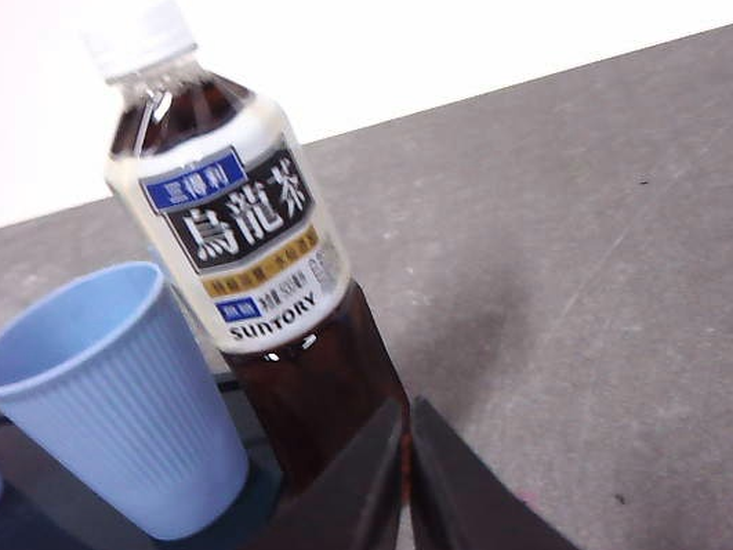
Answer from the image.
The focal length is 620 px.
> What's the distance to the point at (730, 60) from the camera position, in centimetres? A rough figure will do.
That's 52 centimetres.
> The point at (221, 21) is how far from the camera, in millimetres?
About 681 millimetres from the camera.
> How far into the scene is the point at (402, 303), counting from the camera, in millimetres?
Its depth is about 392 millimetres.
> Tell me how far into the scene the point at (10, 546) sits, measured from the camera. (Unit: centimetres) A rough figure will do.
Approximately 32 centimetres.
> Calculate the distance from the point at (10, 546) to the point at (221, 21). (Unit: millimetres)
Around 544 millimetres.
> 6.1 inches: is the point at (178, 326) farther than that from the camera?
Yes.
